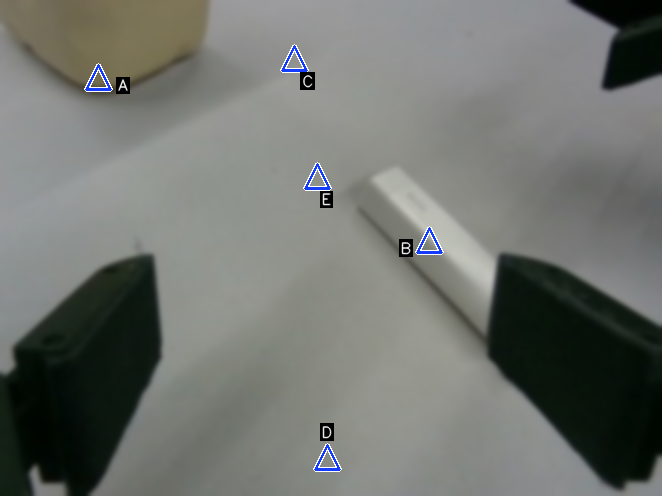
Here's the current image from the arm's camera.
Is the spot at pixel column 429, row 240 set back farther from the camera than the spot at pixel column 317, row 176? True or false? False
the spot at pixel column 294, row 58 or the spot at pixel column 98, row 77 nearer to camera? The spot at pixel column 98, row 77 is nearer the lens.
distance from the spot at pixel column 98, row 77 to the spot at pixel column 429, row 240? About 0.164 meters.
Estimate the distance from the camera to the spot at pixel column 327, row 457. Around 0.147 meters.
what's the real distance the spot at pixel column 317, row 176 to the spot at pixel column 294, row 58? Roughly 0.095 meters.
